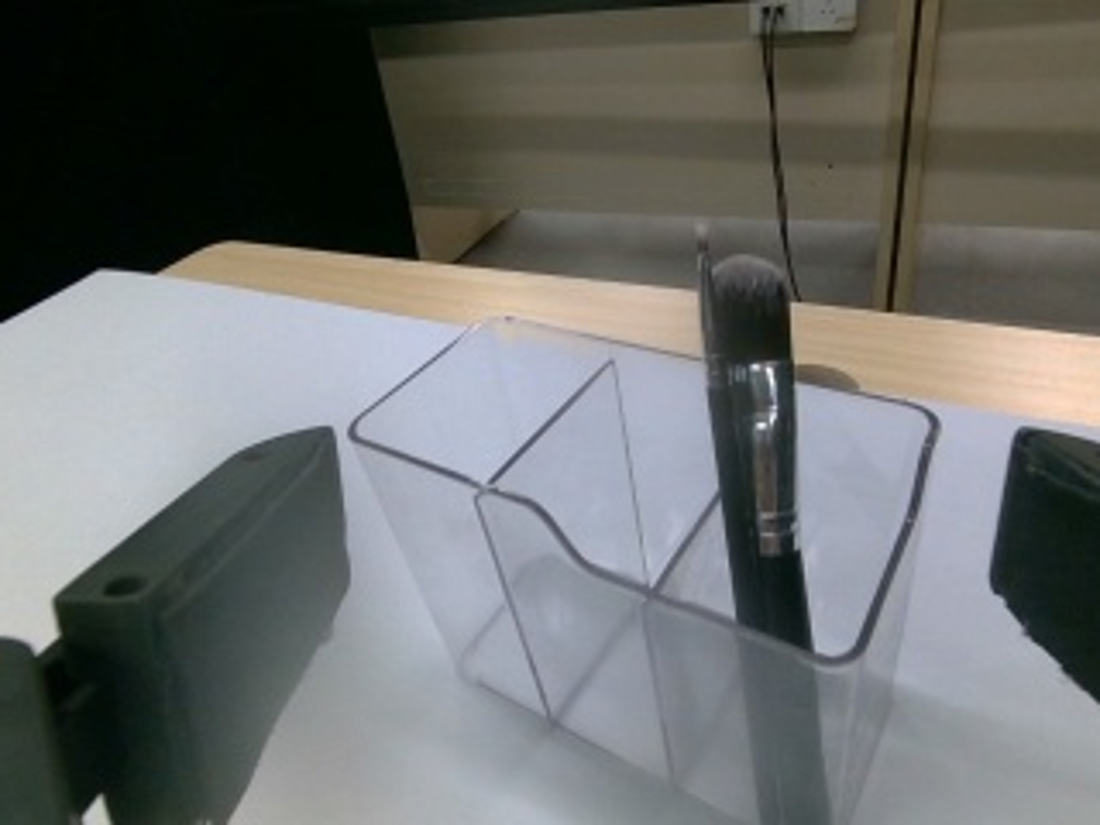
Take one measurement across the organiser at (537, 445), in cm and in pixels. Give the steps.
Real span ≈ 10.9 cm
Edge pixels: (584, 736), (665, 357)
Apparent span = √((665 - 584)² + (736 - 357)²) = 388 px
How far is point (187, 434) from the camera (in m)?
0.375
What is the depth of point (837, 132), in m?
1.321
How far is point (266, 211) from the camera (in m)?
1.168
